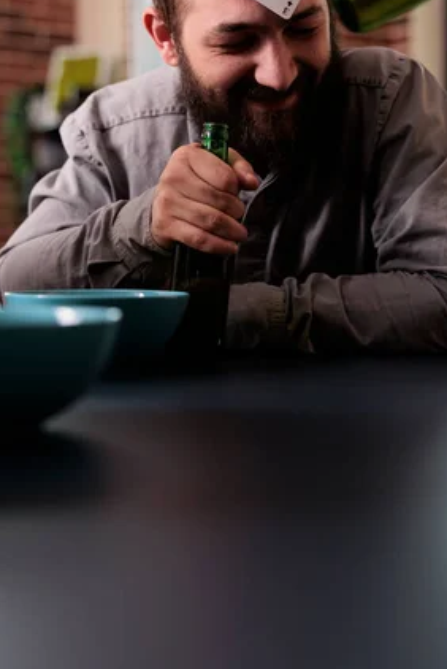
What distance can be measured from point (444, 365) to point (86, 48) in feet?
16.5

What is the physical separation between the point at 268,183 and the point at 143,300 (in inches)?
25.6

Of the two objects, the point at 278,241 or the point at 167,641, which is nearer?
the point at 167,641

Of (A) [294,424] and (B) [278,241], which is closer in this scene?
(A) [294,424]

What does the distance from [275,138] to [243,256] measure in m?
0.19

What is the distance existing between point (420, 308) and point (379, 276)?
8cm

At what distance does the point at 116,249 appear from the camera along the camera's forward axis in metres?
1.26

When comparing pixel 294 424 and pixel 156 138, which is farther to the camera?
pixel 156 138

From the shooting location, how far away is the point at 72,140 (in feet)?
5.47

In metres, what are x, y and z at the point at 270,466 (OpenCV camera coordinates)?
(0.03, 0.07, 0.56)

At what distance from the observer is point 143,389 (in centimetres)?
84

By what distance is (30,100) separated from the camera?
212 inches

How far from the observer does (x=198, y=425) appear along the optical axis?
0.67m

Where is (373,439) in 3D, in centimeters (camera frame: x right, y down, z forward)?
(9, 7, 63)

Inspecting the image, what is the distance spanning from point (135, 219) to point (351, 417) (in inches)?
22.6

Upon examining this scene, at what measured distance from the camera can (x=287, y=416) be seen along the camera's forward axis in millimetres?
717

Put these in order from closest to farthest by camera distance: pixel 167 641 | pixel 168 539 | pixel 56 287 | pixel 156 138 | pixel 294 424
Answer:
pixel 167 641 → pixel 168 539 → pixel 294 424 → pixel 56 287 → pixel 156 138

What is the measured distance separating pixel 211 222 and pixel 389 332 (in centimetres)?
30

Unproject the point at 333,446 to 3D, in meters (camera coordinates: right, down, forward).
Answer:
(0.07, 0.07, 0.62)

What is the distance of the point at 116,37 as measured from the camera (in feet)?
17.8

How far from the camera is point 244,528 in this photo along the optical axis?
440mm

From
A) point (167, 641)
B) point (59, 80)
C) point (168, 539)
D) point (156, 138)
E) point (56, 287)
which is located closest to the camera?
point (167, 641)

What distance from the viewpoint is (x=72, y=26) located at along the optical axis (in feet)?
18.9
